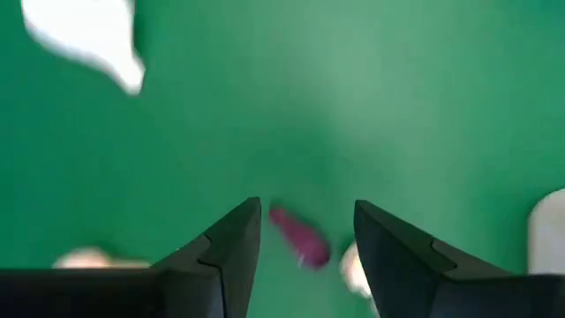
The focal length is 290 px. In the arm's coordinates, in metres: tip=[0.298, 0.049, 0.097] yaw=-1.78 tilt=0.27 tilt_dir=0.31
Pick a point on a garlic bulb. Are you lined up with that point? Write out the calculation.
Garlic bulb: at (351, 265)
Where the gripper would land: (316, 168)
Error right in the picture ~ 0.026 m
Error up in the picture ~ -0.064 m
Picture right, in the arm's axes = (cos(yaw), sin(yaw)) = (cos(-1.78), sin(-1.78)) = (-0.208, -0.978)
Picture up, in the arm's axes = (-sin(yaw), cos(yaw)) = (0.978, -0.208)
Move = error right * picture right + error up * picture up = 0.026 * (-0.208, -0.978) + (-0.064) * (0.978, -0.208) = (-0.068, -0.012) m
New position = tip + move = (0.298, 0.049) + (-0.068, -0.012) = (0.230, 0.037) m
Length of the move = sqrt((-0.068)**2 + (-0.012)**2) = 0.069 m
Lined up (within 0.02 m)? 0.069 >= 0.02, so no
